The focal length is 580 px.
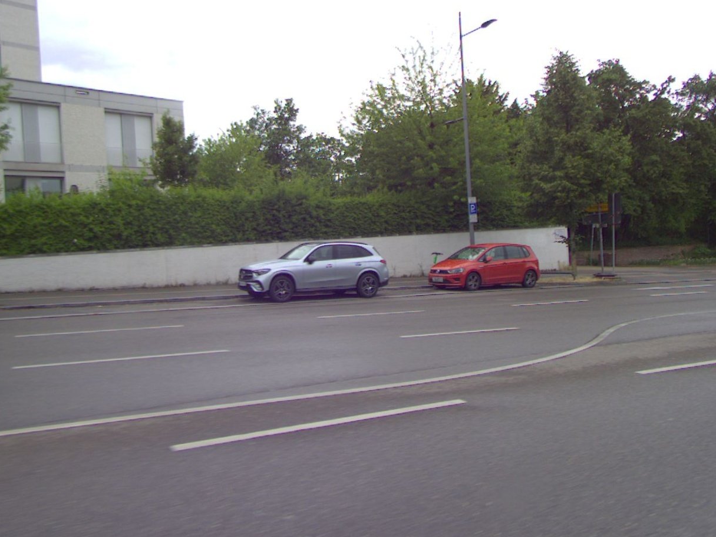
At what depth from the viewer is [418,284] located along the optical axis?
20.8 meters

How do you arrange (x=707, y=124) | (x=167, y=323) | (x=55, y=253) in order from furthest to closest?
(x=707, y=124) > (x=55, y=253) > (x=167, y=323)

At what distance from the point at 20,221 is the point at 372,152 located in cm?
1651

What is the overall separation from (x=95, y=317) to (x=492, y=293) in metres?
11.6

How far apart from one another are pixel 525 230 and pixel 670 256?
1439 cm

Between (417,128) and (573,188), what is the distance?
9.09 meters

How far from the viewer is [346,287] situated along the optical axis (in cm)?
1921

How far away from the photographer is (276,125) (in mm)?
60105

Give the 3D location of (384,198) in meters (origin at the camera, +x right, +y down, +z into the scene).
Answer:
(1.15, -3.04, 26.66)

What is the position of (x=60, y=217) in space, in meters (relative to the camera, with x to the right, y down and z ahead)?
(-10.19, -1.68, 18.91)

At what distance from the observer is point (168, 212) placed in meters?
21.1

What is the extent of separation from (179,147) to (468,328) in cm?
1594

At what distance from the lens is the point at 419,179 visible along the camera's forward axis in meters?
29.2

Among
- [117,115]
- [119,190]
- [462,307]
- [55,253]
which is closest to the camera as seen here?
[462,307]

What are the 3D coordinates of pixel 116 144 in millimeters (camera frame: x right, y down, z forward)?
(-13314, -6575, 30620)

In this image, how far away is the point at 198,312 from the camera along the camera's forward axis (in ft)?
41.8

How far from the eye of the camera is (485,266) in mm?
20533

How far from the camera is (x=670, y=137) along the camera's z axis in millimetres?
40851

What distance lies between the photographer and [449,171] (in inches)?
1109

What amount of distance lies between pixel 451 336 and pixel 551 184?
1522 cm

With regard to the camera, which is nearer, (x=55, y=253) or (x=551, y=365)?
(x=551, y=365)

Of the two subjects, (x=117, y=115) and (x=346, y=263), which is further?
(x=117, y=115)

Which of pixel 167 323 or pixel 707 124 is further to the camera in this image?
pixel 707 124
